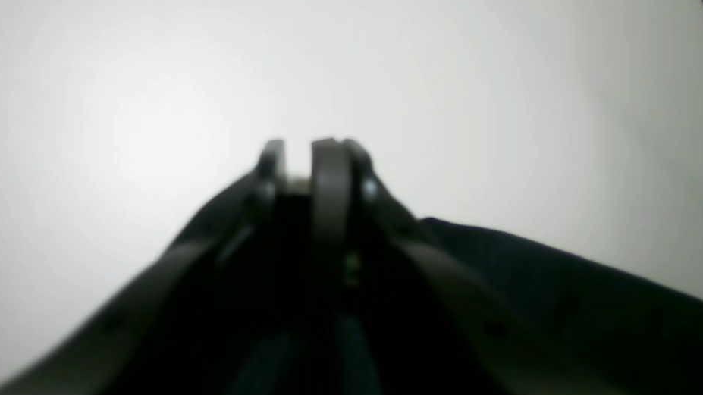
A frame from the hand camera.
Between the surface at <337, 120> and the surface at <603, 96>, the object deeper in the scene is the surface at <603, 96>.
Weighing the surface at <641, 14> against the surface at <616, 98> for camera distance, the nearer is the surface at <616, 98>.
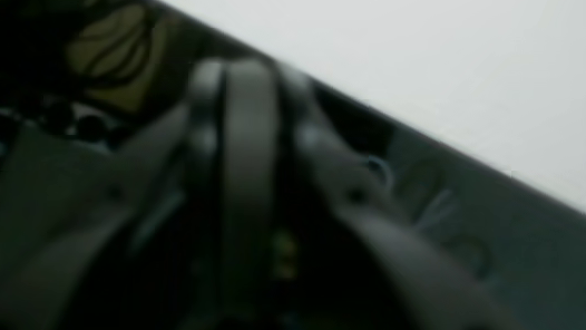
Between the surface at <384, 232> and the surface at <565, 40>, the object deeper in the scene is the surface at <565, 40>.
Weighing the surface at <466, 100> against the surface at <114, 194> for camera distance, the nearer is the surface at <114, 194>.
